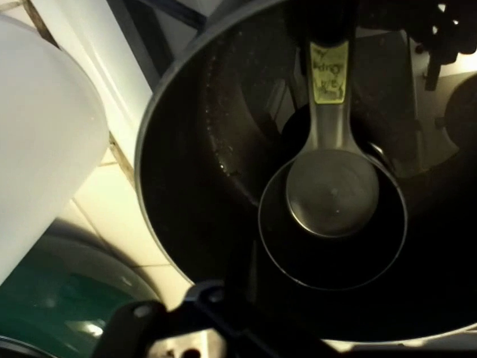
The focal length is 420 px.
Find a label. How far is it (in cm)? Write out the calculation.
Pixel: (329, 58)
Edges: (312, 73), (347, 72)
Size in the image = √((347 - 312)² + (73 - 72)²) = 35 px
True size ≈ 1.5 cm
Distance from the camera = focal length × true size / size in the image = 420 × 1.5 / 35 = 18.0 cm
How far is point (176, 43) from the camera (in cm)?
24.8
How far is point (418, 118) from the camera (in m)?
0.25
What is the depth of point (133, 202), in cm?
33.3
